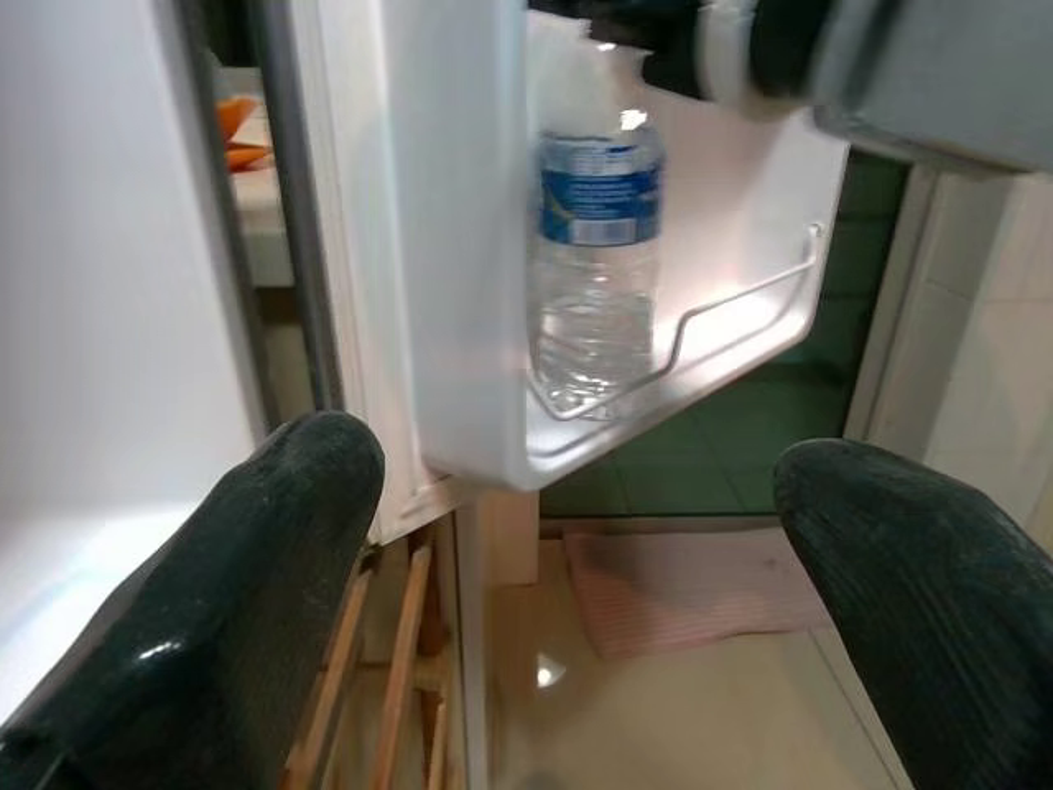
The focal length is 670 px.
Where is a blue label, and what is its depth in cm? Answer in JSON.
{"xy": [601, 201], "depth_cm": 30.5}
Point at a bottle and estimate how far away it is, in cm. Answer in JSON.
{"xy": [594, 267], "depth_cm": 32.5}
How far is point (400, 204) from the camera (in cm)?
27.2
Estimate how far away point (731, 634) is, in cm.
104.5
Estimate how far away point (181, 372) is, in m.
0.29
